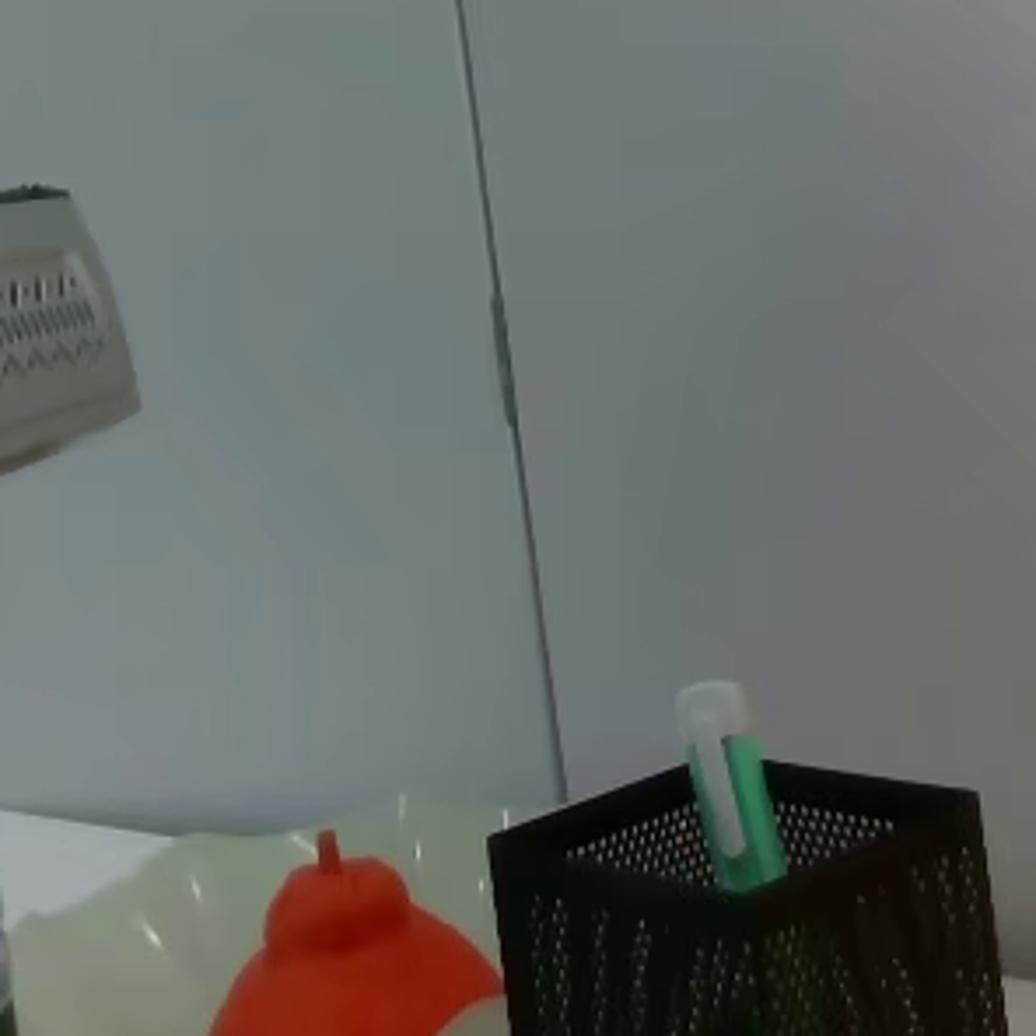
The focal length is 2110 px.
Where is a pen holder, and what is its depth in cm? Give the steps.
Pixel: (834, 995)
Opposite edges: (502, 945), (995, 945)
Apparent size = 995 - 502 = 493 px
Real size ~ 9.6 cm
Depth = focal length * real size / apparent size = 2110 * 9.6 / 493 = 41.1 cm
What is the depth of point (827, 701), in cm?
68.1
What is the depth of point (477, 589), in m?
0.78
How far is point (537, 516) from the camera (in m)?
0.76
